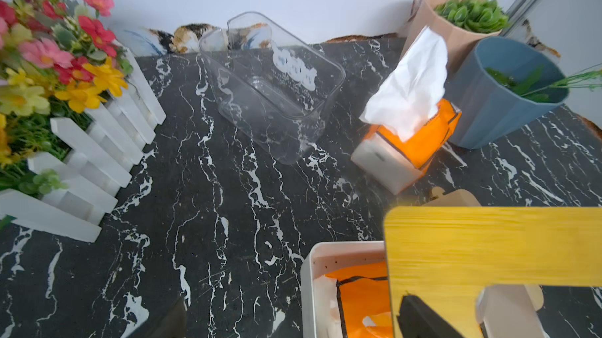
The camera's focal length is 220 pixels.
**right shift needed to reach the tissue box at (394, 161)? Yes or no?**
yes

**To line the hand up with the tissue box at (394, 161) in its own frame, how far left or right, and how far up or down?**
right by 13.6 cm and down by 2.5 cm

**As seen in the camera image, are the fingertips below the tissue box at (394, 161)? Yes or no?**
yes

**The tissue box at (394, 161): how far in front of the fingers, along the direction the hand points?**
around 22.3 cm

